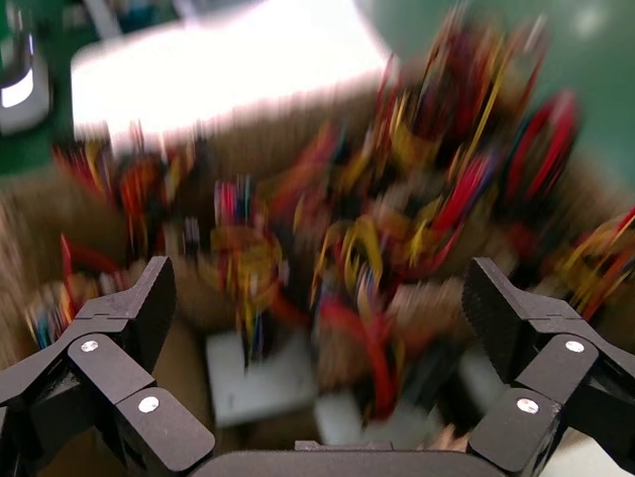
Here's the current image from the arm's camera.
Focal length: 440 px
Which has the lower depth value, the surface at (359, 102) or the surface at (160, 176)? the surface at (160, 176)
From this vantage point, how far off is the surface at (315, 154) (centimeters)? 35.4 cm
Which sits further from the lens, the surface at (618, 253) or the surface at (385, 198)? the surface at (385, 198)
How much distance lies between the surface at (385, 198) and the surface at (200, 299), point to point (centimeters)? 15.6 cm
The surface at (449, 54) is how far from the surface at (359, 102) (centimeters)? 7.5 cm
In three-dimensional space, how far apart are the surface at (160, 176) and the surface at (618, 253) (centimeters)? 28.8 cm
